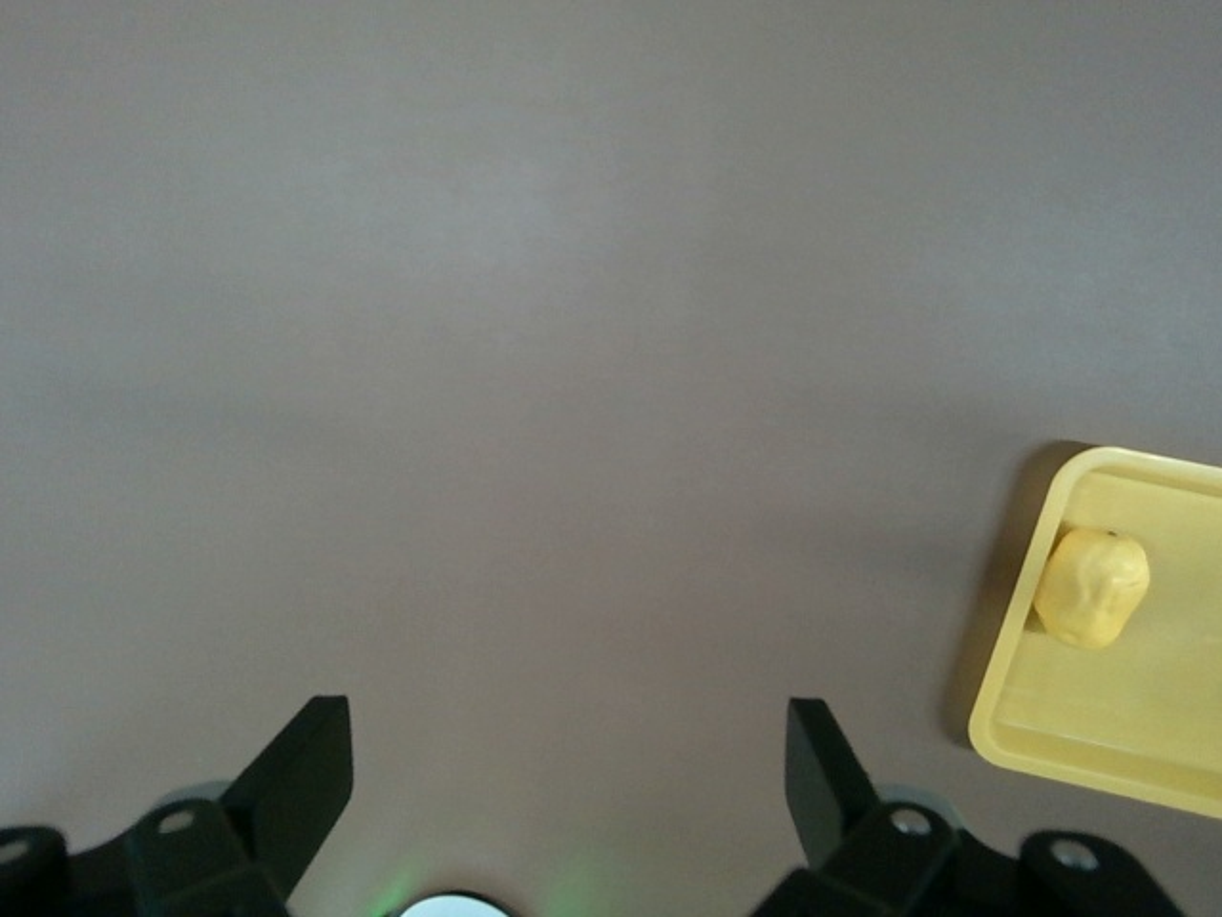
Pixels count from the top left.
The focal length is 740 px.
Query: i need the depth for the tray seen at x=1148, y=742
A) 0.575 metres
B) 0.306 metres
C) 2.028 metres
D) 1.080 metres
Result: A
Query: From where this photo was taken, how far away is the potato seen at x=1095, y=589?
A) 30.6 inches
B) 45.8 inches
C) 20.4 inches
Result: C
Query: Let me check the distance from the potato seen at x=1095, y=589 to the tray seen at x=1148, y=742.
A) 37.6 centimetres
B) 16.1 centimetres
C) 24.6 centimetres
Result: B
